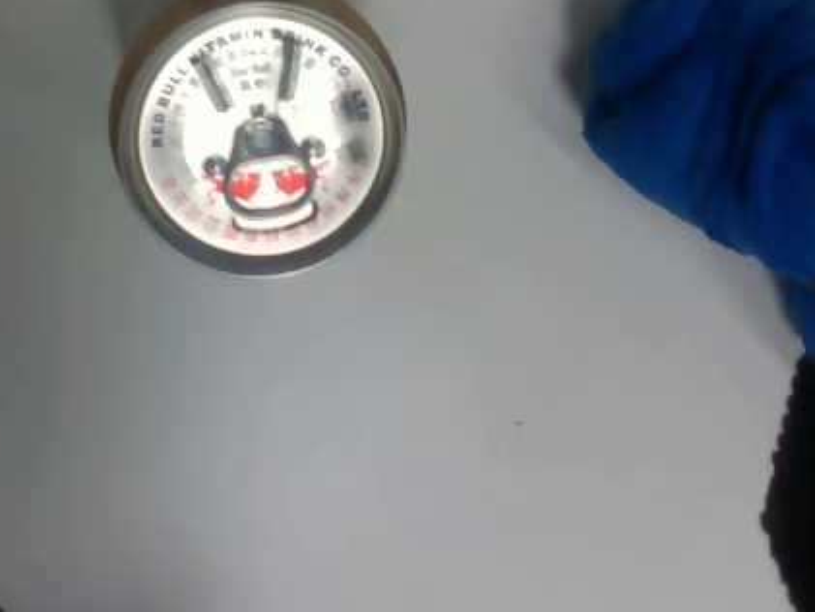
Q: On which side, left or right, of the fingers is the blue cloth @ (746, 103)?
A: Right.
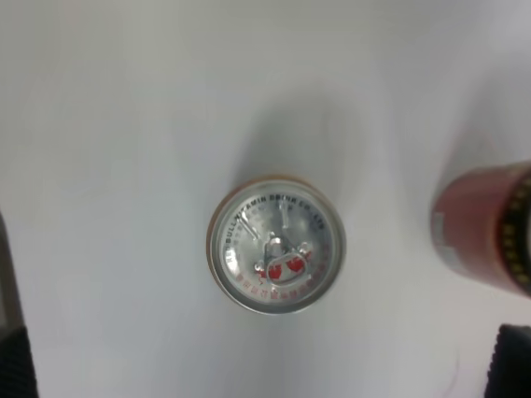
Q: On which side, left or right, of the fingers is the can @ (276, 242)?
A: Right.
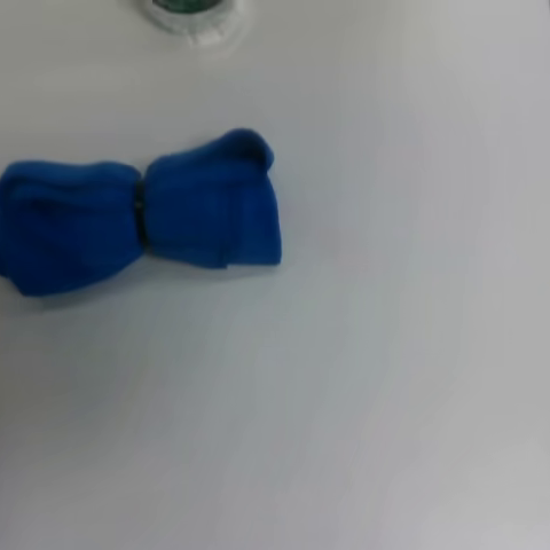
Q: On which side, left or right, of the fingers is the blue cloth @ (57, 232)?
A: Left.
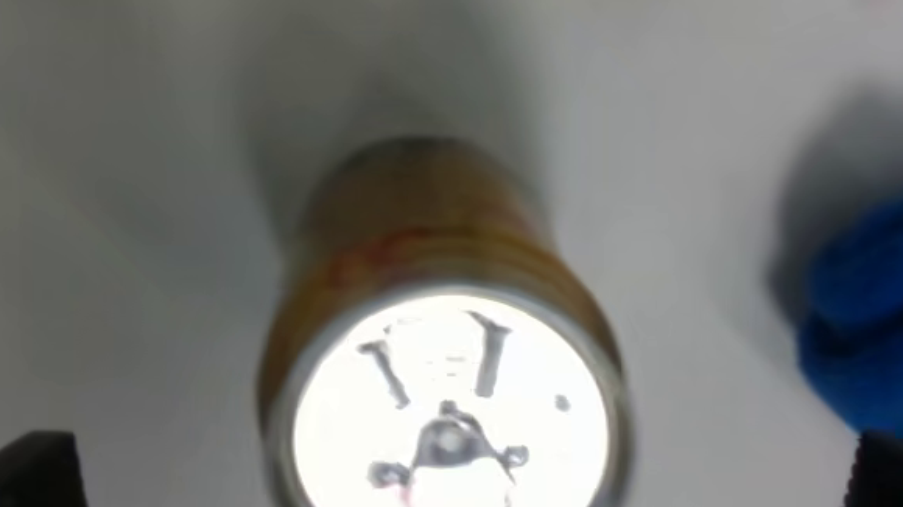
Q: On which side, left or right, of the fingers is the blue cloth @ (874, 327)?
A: Right.
